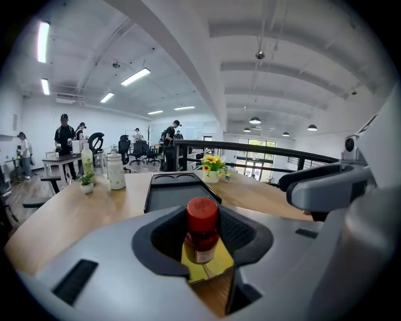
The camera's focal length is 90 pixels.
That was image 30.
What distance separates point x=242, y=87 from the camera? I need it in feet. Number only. 11.1
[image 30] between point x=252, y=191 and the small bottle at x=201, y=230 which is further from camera point x=252, y=191
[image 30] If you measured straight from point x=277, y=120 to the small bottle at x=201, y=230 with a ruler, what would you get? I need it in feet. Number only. 24.0
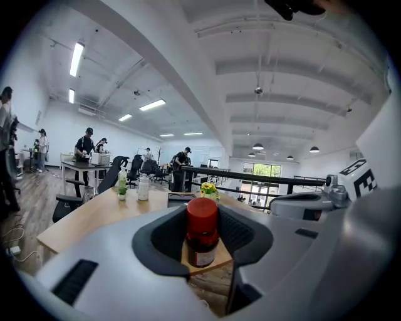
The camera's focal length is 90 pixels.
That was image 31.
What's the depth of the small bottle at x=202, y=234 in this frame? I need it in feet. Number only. 0.3
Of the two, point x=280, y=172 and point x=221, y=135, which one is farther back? point x=280, y=172
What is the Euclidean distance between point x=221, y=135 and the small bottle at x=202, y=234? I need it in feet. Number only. 11.1
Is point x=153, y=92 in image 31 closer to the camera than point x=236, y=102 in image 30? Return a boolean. true
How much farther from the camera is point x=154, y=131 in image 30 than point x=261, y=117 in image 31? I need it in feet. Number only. 4.5
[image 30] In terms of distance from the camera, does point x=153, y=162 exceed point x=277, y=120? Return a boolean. false
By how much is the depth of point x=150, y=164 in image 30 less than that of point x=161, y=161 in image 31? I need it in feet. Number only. 7.1
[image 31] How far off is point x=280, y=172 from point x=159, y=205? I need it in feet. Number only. 24.1
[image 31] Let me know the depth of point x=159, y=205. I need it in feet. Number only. 1.9
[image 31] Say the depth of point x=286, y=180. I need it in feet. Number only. 3.0
